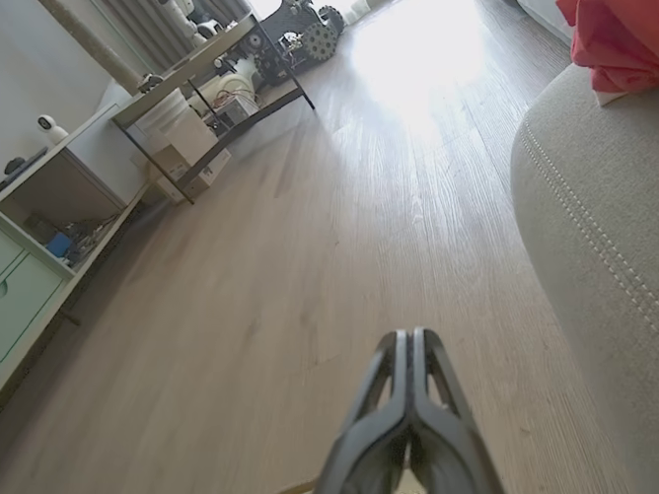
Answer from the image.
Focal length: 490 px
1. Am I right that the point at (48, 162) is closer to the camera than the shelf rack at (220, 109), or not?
yes
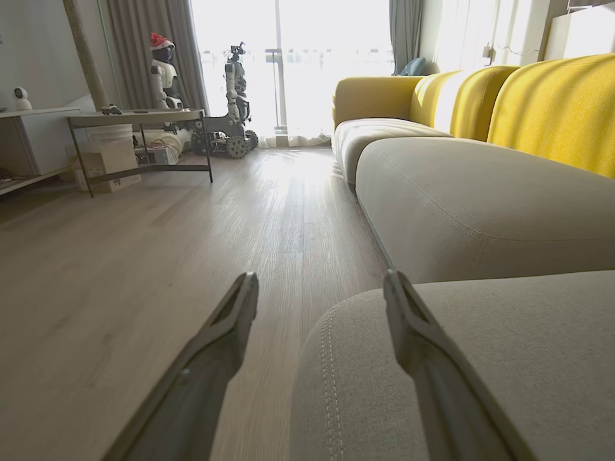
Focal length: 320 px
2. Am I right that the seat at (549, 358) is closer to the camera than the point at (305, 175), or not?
yes
